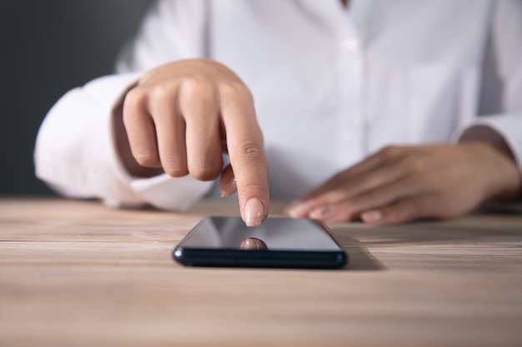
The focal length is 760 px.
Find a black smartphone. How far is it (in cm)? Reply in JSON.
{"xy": [261, 245], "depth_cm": 34.0}
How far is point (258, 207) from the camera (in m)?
0.378
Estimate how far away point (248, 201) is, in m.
0.381
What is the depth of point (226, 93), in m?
0.435
